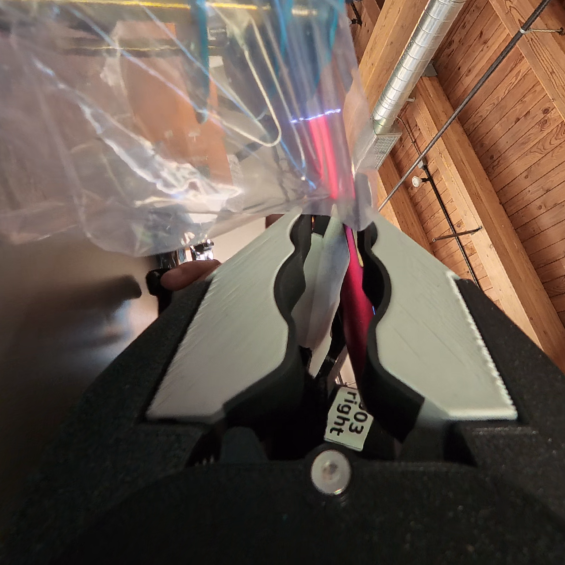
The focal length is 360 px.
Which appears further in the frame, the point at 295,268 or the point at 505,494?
the point at 295,268

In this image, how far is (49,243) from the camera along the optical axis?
0.472 feet

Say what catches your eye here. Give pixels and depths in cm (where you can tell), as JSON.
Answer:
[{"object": "red tube", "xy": [355, 294]}, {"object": "clear plastic bag", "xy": [118, 74]}, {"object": "labelled white sticker", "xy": [348, 418], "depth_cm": 23.2}]

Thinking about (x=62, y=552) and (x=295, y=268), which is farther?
(x=295, y=268)

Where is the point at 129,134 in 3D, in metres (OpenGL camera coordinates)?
(-0.045, 0.046, -0.113)

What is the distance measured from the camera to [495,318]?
76 mm

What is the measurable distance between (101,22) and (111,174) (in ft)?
0.156

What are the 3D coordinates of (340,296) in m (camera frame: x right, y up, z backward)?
(0.028, -0.005, -0.161)

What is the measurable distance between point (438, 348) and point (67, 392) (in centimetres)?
10.5

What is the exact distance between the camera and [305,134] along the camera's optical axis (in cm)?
10.3

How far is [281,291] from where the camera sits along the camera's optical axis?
0.314ft

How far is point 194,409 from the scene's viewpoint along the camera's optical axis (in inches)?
2.75

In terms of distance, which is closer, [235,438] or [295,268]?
[235,438]

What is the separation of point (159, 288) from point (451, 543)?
214 millimetres

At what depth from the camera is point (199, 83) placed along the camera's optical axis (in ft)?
0.319

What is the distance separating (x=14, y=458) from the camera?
0.091 metres

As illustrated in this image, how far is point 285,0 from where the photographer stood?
83 millimetres
